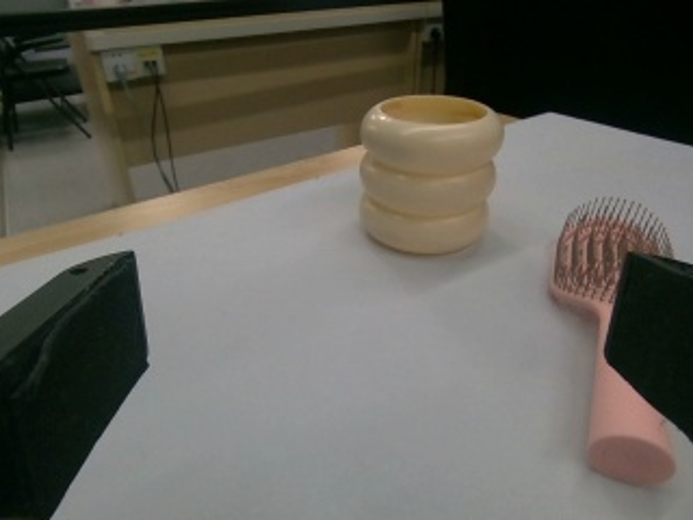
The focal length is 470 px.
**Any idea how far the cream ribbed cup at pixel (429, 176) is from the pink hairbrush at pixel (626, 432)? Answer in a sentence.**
The Euclidean distance from the cream ribbed cup at pixel (429, 176) to the pink hairbrush at pixel (626, 432) measures 19.3 centimetres.

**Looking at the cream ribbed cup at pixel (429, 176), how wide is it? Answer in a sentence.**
A gripper closing on the cream ribbed cup at pixel (429, 176) needs an opening of about 9.7 centimetres.

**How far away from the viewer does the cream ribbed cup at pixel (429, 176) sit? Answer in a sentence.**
The camera sees the cream ribbed cup at pixel (429, 176) at a depth of 32.7 centimetres.

